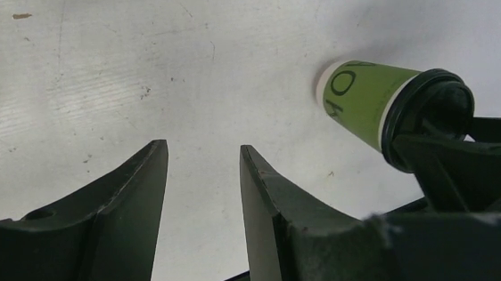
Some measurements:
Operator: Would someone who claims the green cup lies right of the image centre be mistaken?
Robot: No
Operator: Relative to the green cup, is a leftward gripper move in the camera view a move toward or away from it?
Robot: Away from
